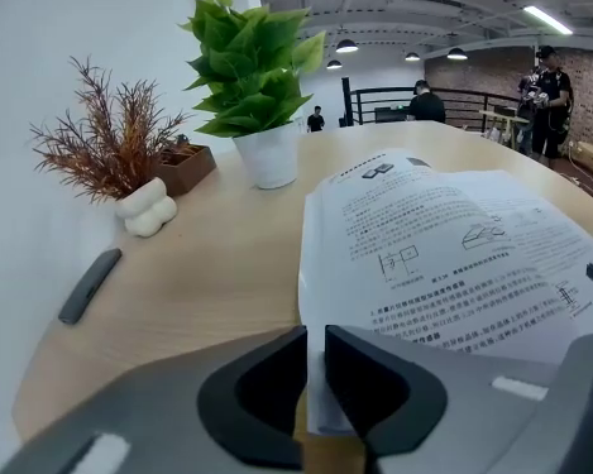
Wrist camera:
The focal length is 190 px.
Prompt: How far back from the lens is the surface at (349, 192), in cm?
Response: 20.6 cm

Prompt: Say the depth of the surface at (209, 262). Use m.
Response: 0.207 m

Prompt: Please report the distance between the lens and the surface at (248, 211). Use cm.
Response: 27.6 cm

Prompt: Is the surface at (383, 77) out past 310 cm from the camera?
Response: yes

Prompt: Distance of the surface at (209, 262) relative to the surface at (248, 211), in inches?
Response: 3.9 in

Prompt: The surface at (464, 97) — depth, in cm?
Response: 250.7 cm

